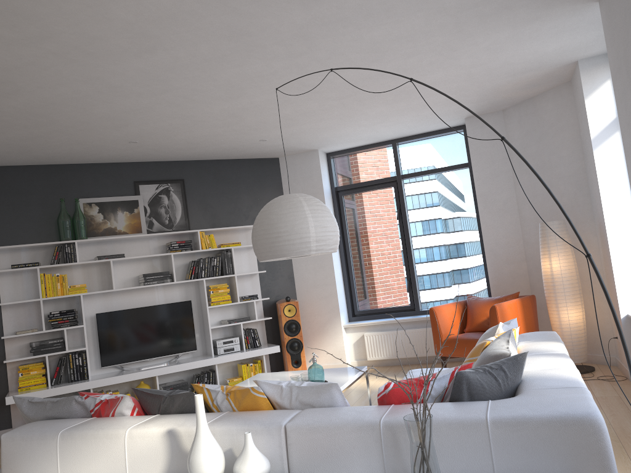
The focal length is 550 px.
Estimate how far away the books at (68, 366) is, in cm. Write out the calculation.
Edges: (67, 353), (69, 383)
Actual span ≈ 32.8 cm
Span in the image = √((69 − 67)² + (383 − 353)²) = 30 px
Distance from the camera = focal length × actual span ÷ span in the image = 550 × 32.8 ÷ 30 = 601.3 cm
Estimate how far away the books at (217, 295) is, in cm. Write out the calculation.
Edges: (208, 296), (229, 294)
Actual span ≈ 27.0 cm
Span in the image = √((229 − 208)² + (296 − 294)²) = 21 px
Distance from the camera = focal length × actual span ÷ span in the image = 550 × 27.0 ÷ 21 = 707.1 cm
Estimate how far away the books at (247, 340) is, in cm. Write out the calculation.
Edges: (245, 329), (249, 349)
Actual span ≈ 26.0 cm
Span in the image = √((249 − 245)² + (349 − 329)²) = 20 px
Distance from the camera = focal length × actual span ÷ span in the image = 550 × 26.0 ÷ 20 = 715.0 cm
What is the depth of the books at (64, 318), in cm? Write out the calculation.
Edges: (48, 321), (77, 316)
Actual span ≈ 33.2 cm
Span in the image = √((77 − 48)² + (321 − 316)²) = 29 px
Distance from the camera = focal length × actual span ÷ span in the image = 550 × 33.2 ÷ 29 = 629.7 cm
